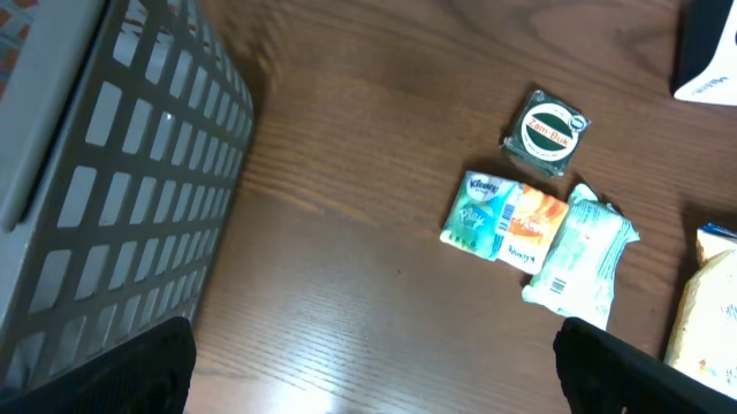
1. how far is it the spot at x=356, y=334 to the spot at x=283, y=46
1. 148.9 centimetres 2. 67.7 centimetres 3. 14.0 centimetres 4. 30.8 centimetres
4.
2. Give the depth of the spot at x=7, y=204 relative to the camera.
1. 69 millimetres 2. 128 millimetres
2.
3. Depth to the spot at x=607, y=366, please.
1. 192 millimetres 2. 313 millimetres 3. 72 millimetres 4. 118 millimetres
3.
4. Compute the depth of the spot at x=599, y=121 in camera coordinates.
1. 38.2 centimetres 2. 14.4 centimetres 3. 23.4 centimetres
1.
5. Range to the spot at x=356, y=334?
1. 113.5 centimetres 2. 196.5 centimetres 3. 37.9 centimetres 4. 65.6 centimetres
3.
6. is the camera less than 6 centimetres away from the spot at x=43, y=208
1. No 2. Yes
1.
